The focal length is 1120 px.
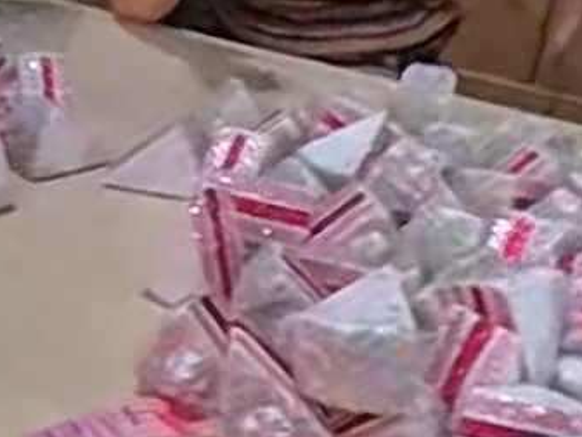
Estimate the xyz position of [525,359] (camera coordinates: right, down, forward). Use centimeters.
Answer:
(14.3, 8.7, 70.0)

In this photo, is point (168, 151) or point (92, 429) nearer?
point (92, 429)

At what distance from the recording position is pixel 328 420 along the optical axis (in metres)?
0.66

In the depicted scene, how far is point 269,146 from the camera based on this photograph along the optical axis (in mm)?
995

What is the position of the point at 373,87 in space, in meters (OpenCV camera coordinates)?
(0.091, -0.146, 1.279)

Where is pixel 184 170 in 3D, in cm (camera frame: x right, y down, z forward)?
(-9.2, -4.1, 97.1)

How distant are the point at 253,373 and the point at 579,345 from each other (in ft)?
0.71

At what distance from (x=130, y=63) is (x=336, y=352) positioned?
75.4cm

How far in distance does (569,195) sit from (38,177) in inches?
17.95

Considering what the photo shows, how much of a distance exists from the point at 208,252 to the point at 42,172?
26.8cm

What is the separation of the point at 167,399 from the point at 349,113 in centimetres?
42.6

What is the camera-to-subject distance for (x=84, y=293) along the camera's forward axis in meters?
0.81

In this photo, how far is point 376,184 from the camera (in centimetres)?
93.8

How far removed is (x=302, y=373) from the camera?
25.34 inches

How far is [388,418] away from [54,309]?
279 mm

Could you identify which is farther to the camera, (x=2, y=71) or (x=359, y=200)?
(x=2, y=71)

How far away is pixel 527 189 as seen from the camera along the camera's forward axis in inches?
37.33

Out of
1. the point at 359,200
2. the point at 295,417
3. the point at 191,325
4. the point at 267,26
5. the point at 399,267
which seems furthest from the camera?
the point at 267,26

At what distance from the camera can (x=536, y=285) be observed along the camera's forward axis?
0.71 meters

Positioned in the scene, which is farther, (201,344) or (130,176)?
(130,176)

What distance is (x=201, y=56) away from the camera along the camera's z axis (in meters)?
1.38

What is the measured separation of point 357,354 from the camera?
0.62 m

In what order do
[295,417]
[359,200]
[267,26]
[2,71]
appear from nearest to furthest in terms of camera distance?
[295,417] → [359,200] → [2,71] → [267,26]
